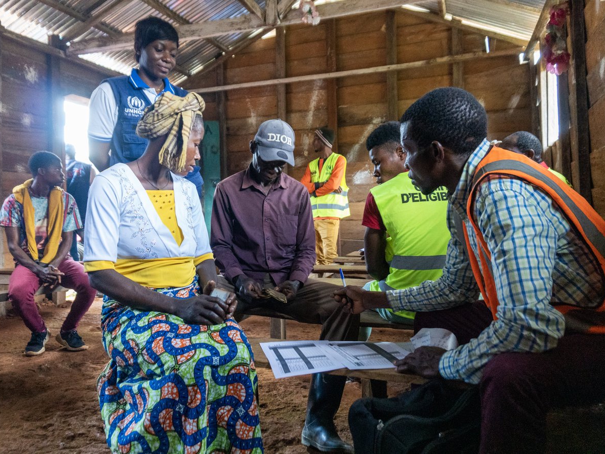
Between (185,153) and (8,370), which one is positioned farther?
(8,370)

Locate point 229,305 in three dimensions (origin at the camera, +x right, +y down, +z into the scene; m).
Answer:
(-0.28, 0.30, 1.65)

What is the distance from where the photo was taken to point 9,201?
3.89m

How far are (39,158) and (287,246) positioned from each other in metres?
2.66

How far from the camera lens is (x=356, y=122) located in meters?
8.06

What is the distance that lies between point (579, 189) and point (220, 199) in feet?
8.29

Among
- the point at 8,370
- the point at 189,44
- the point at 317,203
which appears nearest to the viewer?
the point at 8,370

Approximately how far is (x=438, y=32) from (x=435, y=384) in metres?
7.59

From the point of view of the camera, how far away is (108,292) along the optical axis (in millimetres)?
1627

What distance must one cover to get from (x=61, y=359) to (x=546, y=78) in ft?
21.3

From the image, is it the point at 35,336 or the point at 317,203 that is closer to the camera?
the point at 35,336

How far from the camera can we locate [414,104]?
149 centimetres

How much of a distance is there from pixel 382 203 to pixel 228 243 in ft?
3.27

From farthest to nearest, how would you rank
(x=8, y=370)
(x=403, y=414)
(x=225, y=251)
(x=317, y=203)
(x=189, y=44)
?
(x=189, y=44), (x=317, y=203), (x=8, y=370), (x=225, y=251), (x=403, y=414)

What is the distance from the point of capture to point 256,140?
8.89 feet

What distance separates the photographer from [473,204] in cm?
129

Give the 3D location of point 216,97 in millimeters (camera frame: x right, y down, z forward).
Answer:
(-1737, -2627, 8890)

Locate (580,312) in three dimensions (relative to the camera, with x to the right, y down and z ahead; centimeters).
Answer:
(79, 25, 125)

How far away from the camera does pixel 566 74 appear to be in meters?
3.43

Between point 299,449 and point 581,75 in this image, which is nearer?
point 299,449

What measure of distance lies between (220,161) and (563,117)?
6.53 meters

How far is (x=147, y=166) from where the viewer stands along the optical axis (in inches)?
75.6

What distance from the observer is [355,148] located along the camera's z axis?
26.5ft
